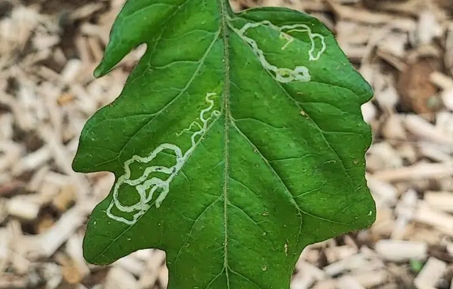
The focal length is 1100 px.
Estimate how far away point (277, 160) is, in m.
0.24
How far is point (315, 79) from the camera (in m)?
0.24
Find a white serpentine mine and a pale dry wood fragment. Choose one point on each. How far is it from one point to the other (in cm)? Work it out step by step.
White serpentine mine: pixel (156, 182), depth ~ 24.4 cm
Pale dry wood fragment: pixel (55, 234), depth ~ 35.5 cm
Difference in the image plane ~ 4.5 cm
Depth difference = 35.5 - 24.4 = 11.1 cm
Straight-line distance = sqrt(difference in the image plane**2 + depth difference**2) = sqrt(4.5**2 + 11.1**2) = 12.0 cm
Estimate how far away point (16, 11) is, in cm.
40.4
